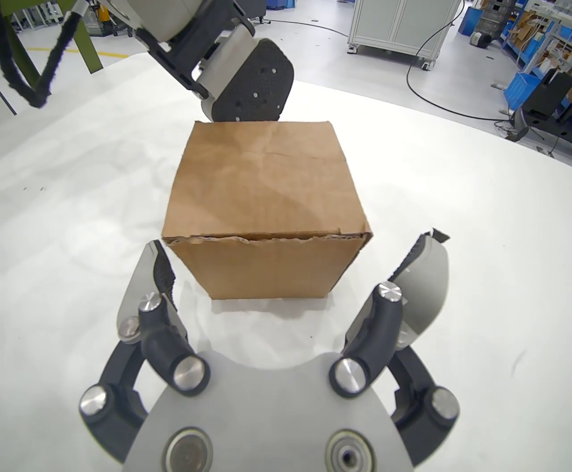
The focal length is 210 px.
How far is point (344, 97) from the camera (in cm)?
31.0
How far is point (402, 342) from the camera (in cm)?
7.3
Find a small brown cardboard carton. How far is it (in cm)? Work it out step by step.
Pixel: (265, 217)
Edges: (167, 210), (362, 209)
Apparent size = √((362 - 167)² + (210 - 209)²) = 195 px
Real size ≈ 7.8 cm
Depth = focal length × real size / apparent size = 210 × 7.8 / 195 = 8.4 cm
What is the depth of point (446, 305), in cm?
14.4
